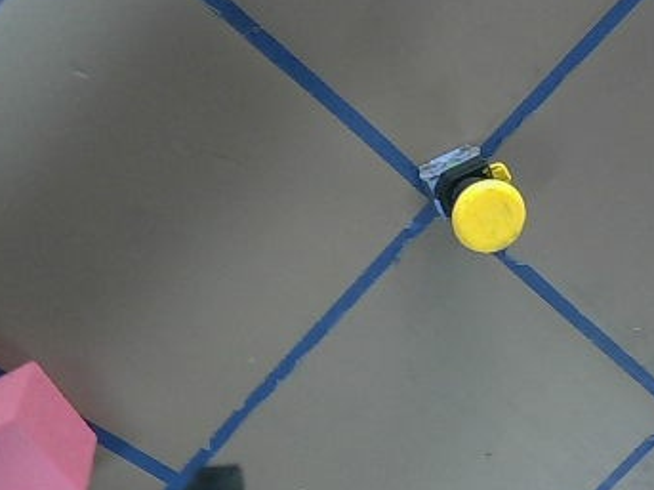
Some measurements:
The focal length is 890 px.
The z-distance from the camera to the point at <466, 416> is 57.1 cm.
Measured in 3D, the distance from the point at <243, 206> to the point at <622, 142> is 22.5 cm.
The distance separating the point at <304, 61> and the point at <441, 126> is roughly 8.4 cm.
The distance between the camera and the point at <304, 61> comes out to 47.7 cm.
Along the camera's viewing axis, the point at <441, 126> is 49.8 cm out.
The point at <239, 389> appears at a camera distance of 54.2 cm.
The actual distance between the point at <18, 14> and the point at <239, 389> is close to 23.6 cm.
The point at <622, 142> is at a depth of 51.6 cm.
